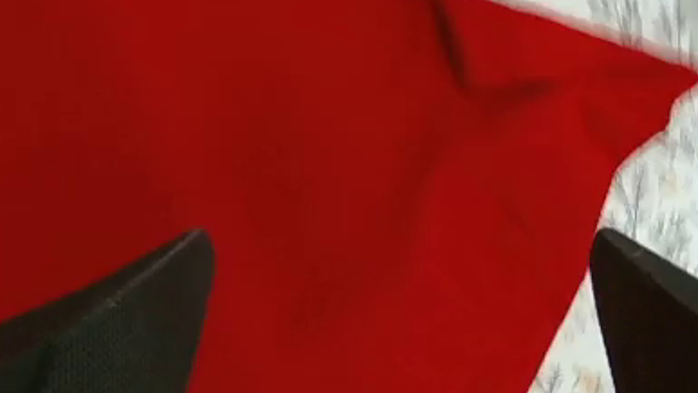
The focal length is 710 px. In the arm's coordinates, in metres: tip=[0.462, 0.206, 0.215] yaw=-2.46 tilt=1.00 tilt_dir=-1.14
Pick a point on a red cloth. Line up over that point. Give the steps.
Red cloth: at (139, 15)
Spot straight below the gripper: (252, 224)
Gap right in the picture ≈ -0.053 m
Gap up in the picture ≈ 0.095 m
Picture right, in the arm's axes = (cos(yaw), sin(yaw)) = (cos(-2.46), sin(-2.46)) = (-0.777, -0.630)
Picture up, in the arm's axes = (-sin(yaw), cos(yaw)) = (0.630, -0.777)
Move = gap right × picture right + gap up × picture up = -0.053 × (-0.777, -0.630) + 0.095 × (0.630, -0.777) = (0.101, -0.040) m
Goal = tip + move = (0.462, 0.206) + (0.101, -0.040) = (0.563, 0.166) m
Length of the move = √(0.101² + (-0.040)²) = 0.109 m
Lined up already (within 0.02 m)? 0.109 ≥ 0.02, so no
